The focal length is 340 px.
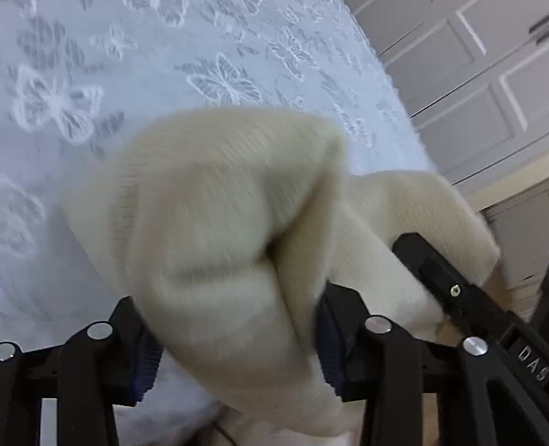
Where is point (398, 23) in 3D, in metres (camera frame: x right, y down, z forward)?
(0.724, -1.062, 1.561)

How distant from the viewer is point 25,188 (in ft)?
0.840

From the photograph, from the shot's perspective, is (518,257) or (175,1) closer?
(175,1)

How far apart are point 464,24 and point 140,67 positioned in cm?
164.2

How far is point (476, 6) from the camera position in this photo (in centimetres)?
121.9

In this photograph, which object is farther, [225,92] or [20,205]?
[225,92]

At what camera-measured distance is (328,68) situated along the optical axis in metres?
0.754

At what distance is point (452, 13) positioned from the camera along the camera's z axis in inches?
52.10

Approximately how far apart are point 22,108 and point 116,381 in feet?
1.146

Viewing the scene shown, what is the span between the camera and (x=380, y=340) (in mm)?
79

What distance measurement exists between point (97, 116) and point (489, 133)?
162.5 centimetres

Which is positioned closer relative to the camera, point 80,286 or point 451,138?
point 80,286

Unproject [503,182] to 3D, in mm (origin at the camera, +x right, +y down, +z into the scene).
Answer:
(1121, -149, 1377)

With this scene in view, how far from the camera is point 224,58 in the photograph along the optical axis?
0.517 meters

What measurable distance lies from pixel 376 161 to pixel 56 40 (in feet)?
2.143

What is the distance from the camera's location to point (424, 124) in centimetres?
159.4

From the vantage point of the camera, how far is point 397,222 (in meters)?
0.167
